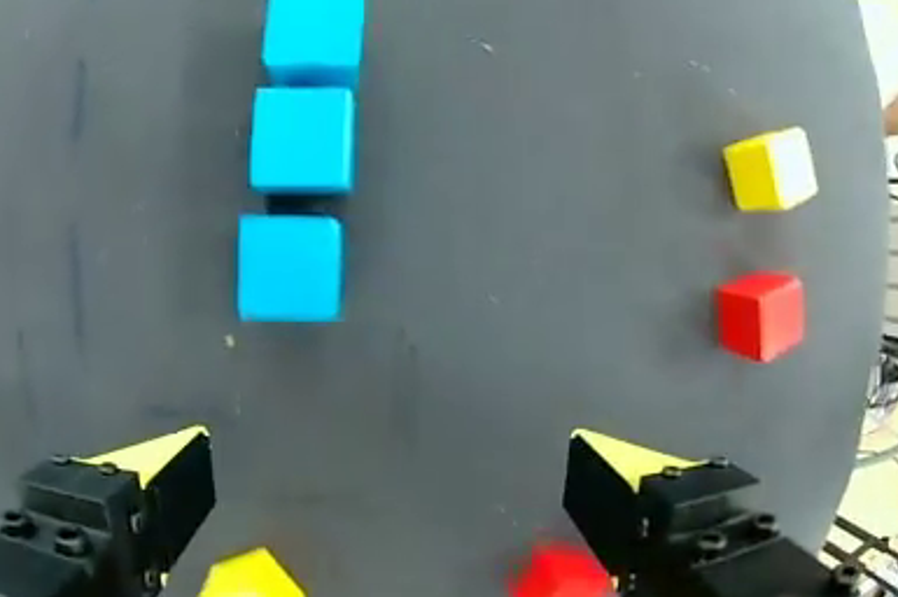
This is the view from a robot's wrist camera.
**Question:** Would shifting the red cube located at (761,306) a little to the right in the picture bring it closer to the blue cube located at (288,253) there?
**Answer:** No

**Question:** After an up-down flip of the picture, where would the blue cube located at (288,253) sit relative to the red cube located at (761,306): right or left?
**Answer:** Left

